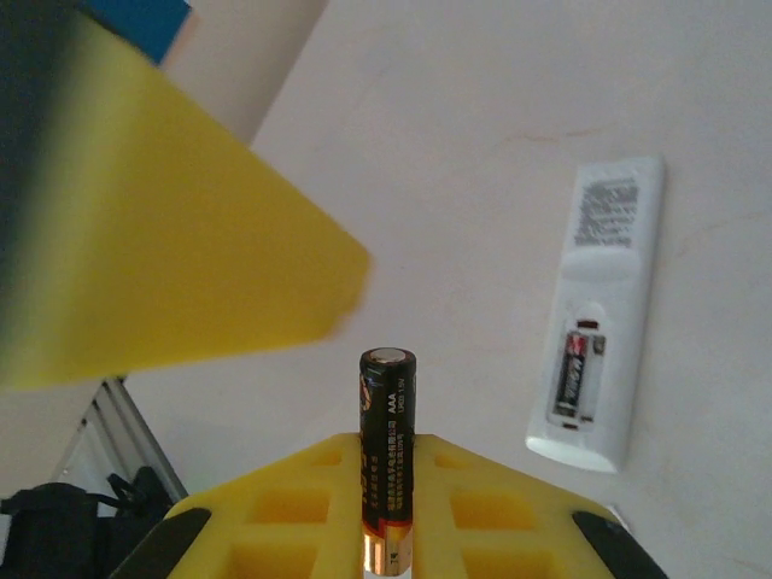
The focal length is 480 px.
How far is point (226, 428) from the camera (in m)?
0.459
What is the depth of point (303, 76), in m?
0.625
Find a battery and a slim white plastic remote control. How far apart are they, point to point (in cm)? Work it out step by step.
Battery: pixel (574, 352), depth ≈ 25.8 cm
Slim white plastic remote control: pixel (580, 419), depth ≈ 24.4 cm
Gap in the image plane ≈ 3.3 cm
Depth gap = 25.8 − 24.4 = 1.4 cm
Straight-line distance = √(gap in the image plane² + depth gap²) = √(3.3² + 1.4²) = 3.6 cm
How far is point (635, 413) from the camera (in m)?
0.246
